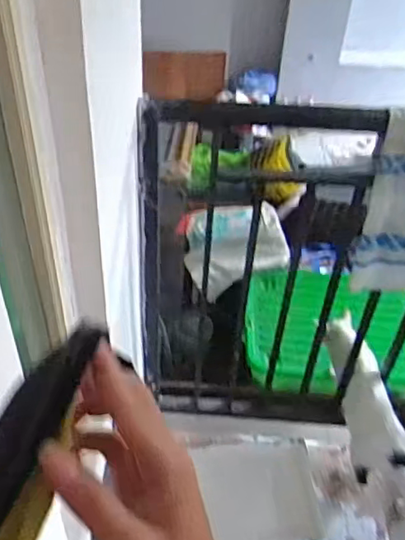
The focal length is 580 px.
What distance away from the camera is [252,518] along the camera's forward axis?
1.582 m

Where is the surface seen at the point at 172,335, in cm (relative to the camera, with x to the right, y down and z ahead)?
(-10.5, 22.5, 200.6)

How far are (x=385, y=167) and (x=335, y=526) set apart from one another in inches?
38.00

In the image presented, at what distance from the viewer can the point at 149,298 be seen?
1.351 metres

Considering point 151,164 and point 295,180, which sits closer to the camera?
point 151,164

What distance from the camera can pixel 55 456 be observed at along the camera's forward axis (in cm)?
27.3

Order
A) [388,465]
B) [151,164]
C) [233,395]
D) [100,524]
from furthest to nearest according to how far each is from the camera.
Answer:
[233,395] > [388,465] > [151,164] > [100,524]

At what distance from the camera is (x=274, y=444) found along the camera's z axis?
162.2cm

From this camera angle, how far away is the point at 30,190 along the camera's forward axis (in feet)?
2.125

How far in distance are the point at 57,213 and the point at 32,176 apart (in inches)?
3.80

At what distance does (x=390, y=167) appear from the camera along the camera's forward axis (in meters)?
1.067

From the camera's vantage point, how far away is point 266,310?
1911 millimetres

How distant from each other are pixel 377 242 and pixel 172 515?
1.010 m

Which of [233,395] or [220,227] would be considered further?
[220,227]

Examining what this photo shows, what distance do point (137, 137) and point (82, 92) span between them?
41.4 centimetres

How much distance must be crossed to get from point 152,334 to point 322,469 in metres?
0.645

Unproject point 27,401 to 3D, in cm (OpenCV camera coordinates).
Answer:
(-8.9, 6.7, 29.1)

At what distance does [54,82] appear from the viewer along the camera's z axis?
2.077 feet

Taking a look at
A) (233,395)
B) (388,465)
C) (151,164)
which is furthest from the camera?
(233,395)

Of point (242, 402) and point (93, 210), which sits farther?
point (242, 402)

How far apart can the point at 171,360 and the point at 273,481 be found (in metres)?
0.595

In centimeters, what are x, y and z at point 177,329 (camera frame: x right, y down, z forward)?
(-8.9, 20.6, 201.6)

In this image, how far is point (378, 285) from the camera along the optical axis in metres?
1.300
